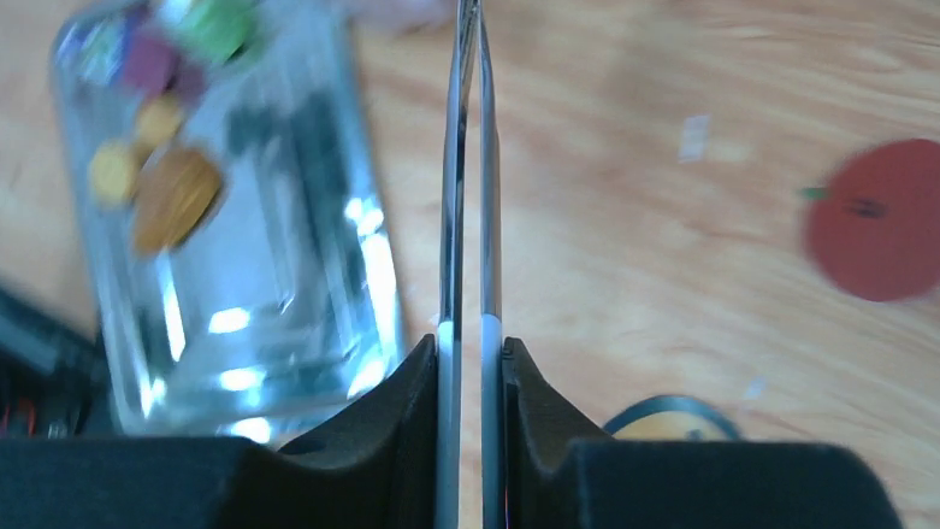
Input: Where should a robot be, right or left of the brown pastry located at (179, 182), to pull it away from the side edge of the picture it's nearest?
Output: Right.
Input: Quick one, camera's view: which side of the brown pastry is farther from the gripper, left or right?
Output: Left.
